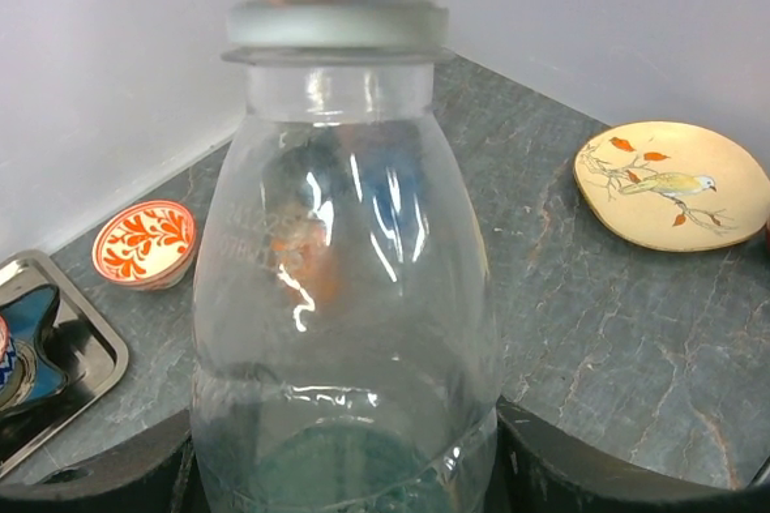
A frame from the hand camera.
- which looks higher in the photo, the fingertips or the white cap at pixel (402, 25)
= The white cap at pixel (402, 25)
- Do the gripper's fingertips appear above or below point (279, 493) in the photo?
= Above
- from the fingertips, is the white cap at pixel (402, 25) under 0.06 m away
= No
